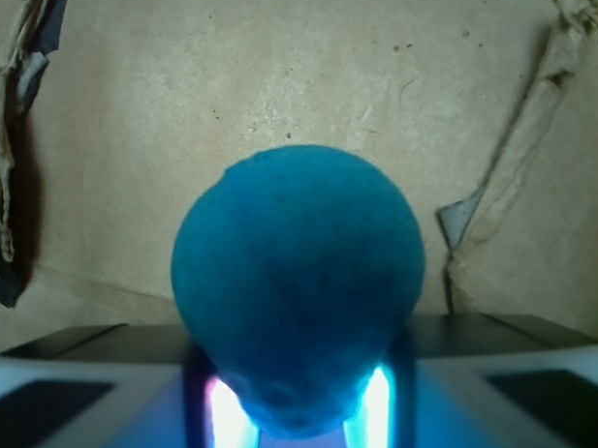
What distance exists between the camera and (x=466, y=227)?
0.060 meters

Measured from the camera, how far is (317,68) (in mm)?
59

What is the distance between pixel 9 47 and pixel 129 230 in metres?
0.052

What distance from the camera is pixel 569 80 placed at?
56mm

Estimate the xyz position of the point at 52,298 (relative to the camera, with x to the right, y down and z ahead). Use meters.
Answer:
(-0.054, 0.016, 0.064)

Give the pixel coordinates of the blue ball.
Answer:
(299, 274)

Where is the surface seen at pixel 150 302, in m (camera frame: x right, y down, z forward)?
(-0.030, 0.016, 0.063)

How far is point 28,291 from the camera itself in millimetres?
64

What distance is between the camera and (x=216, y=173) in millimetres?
62

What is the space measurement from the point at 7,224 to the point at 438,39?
96mm

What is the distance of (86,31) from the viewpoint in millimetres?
62

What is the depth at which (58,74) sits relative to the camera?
0.204 feet

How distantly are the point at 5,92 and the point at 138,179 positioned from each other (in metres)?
0.038

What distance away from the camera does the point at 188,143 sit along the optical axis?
0.062 meters

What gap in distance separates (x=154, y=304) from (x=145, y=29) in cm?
5.6
